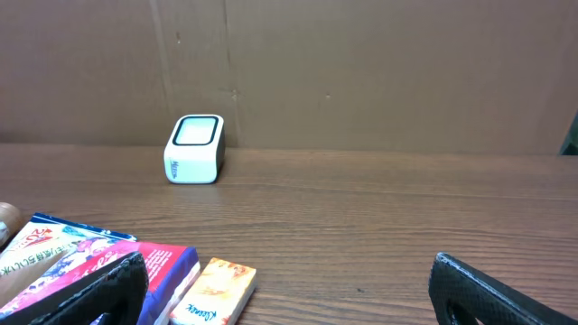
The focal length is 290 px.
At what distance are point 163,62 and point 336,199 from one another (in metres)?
0.438

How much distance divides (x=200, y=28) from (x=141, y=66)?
0.496 ft

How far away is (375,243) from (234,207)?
0.208 metres

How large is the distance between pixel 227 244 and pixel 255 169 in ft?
0.676

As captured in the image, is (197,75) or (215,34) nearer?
(215,34)

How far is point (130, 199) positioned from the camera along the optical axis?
46.8cm

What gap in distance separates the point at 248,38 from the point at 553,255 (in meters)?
0.560

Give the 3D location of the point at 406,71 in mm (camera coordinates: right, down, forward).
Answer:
(228, -170, 553)

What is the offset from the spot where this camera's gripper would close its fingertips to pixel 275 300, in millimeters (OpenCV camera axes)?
(-11, 106, 201)

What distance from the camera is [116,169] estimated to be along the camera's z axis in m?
0.566

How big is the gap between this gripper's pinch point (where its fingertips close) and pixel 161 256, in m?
0.222

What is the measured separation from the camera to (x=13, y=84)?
0.644m

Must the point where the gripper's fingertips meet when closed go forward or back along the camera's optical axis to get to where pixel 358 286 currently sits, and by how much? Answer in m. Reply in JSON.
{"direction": "forward", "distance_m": 0.213}

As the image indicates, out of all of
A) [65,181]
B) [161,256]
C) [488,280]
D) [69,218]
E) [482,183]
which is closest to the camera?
[488,280]

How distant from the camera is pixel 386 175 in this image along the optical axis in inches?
20.66

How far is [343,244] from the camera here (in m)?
0.367

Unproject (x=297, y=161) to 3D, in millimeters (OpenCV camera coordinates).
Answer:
(22, 0, 585)

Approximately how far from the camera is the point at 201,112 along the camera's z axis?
24.73 inches

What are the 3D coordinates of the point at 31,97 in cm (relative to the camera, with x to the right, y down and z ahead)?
(-57.4, -14.3, 65.3)

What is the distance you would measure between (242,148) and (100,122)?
0.331 metres

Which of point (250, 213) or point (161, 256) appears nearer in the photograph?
point (161, 256)

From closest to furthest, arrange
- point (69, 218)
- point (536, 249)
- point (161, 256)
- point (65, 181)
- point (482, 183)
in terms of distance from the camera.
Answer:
point (161, 256), point (536, 249), point (69, 218), point (482, 183), point (65, 181)

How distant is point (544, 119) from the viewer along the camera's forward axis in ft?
1.848

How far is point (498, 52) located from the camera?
0.523 metres

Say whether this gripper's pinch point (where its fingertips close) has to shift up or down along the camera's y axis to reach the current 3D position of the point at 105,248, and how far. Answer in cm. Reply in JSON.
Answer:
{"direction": "down", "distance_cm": 5.1}

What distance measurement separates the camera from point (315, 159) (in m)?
0.587
